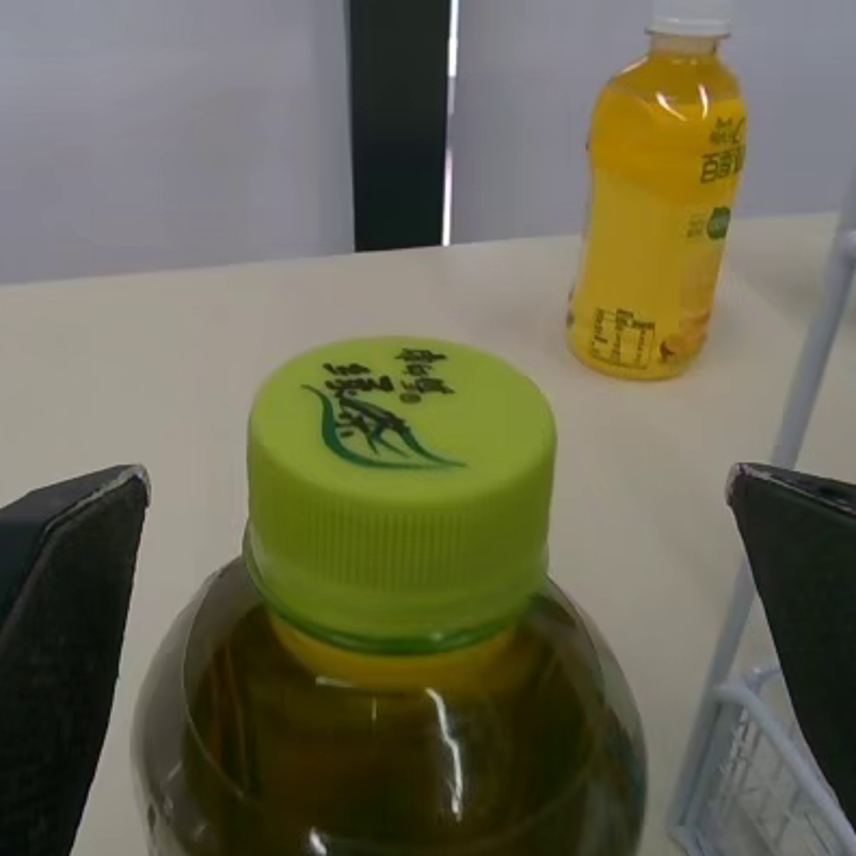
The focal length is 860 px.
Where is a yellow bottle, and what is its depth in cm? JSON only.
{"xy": [666, 130], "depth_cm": 32.7}
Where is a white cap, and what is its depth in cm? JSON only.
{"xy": [692, 9], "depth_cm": 31.9}
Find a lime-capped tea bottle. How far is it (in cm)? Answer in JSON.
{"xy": [403, 681], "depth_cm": 7.3}
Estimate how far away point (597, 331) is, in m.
0.385
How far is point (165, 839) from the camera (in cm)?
8.8
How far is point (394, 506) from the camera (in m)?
0.064
